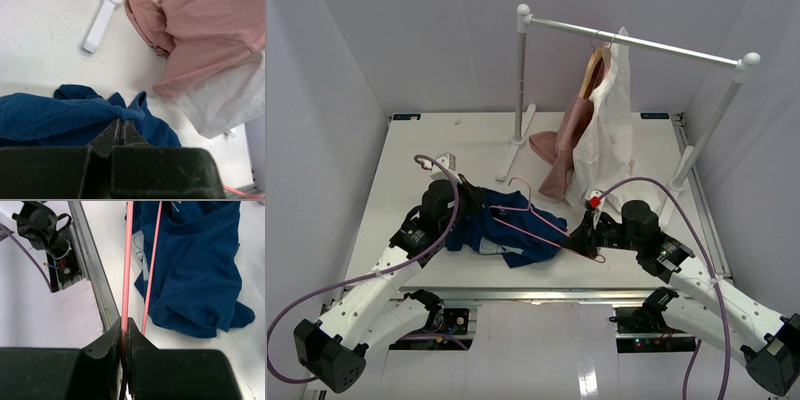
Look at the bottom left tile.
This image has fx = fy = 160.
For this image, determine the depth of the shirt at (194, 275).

23.8 centimetres

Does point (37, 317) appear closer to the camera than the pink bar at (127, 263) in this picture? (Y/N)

N

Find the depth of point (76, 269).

44.3 centimetres

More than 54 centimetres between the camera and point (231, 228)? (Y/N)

N

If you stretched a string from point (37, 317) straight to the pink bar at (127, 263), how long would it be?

41.3 centimetres

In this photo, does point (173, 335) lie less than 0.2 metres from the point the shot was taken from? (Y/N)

N

